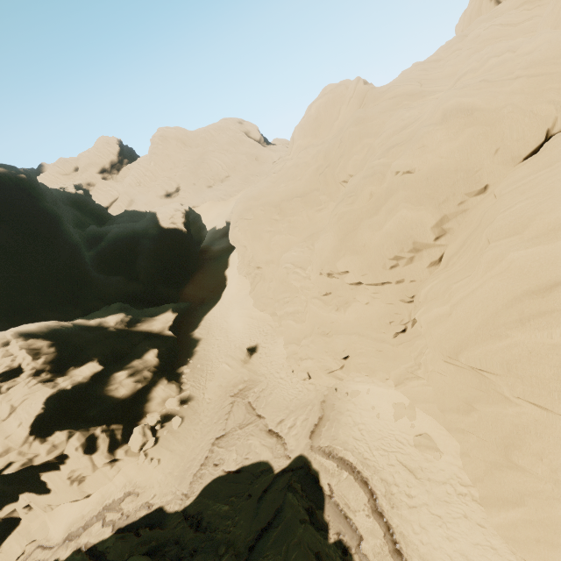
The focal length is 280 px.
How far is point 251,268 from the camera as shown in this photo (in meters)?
31.5

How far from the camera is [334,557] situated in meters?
11.2

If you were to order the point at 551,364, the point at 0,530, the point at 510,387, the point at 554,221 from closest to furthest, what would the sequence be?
the point at 551,364
the point at 554,221
the point at 510,387
the point at 0,530

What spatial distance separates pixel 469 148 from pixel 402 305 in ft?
24.5

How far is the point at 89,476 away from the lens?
1816cm

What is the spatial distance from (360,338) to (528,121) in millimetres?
12234

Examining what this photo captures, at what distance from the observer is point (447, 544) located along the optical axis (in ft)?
33.1

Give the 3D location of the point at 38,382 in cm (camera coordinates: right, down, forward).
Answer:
(-1709, 720, 1978)

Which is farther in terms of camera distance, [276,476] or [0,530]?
[0,530]

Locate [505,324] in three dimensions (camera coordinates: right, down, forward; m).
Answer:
(5.71, 1.12, 7.12)

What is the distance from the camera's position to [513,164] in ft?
33.9

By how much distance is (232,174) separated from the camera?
76.6 metres

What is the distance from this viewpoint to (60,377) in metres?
21.0

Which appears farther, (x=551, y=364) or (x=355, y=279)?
(x=355, y=279)

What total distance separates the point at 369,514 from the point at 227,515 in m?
7.06

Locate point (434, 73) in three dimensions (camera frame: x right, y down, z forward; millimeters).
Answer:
(10755, -14493, 19609)

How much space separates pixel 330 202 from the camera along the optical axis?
21344mm

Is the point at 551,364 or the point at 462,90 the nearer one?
the point at 551,364

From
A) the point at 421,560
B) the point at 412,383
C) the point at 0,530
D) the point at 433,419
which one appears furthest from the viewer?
the point at 0,530

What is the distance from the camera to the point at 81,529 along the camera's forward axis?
17234 millimetres

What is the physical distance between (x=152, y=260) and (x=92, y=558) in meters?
32.7

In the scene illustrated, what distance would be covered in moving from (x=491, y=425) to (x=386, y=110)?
17.7 meters

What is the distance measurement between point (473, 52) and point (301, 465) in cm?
2756
